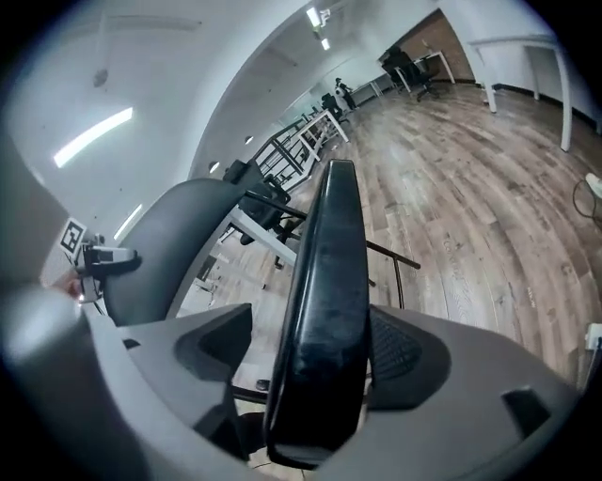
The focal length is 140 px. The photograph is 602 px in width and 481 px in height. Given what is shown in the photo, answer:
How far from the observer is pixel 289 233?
1406 mm

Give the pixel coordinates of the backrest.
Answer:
(161, 245)

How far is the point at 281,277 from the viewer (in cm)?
130.9

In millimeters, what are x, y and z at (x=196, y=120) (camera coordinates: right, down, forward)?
(-2129, -2355, 1982)

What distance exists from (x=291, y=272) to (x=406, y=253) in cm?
92.0

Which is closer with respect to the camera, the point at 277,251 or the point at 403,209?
the point at 277,251

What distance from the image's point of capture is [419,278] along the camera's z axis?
54.2 cm

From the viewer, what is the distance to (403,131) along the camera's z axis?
135.5 cm

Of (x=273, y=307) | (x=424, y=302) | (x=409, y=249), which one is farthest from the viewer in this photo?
(x=273, y=307)

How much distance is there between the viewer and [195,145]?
8.044 ft

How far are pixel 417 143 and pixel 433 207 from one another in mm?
951

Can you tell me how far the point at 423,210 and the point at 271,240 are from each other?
0.908 metres

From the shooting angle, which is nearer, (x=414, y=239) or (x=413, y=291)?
(x=413, y=291)

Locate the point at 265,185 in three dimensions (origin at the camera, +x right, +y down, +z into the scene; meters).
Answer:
(-0.388, -0.558, 1.459)

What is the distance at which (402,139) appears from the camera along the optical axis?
1267 mm

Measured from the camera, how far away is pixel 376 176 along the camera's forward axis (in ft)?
3.989

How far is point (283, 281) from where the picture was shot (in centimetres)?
125.6

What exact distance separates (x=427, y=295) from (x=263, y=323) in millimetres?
1170
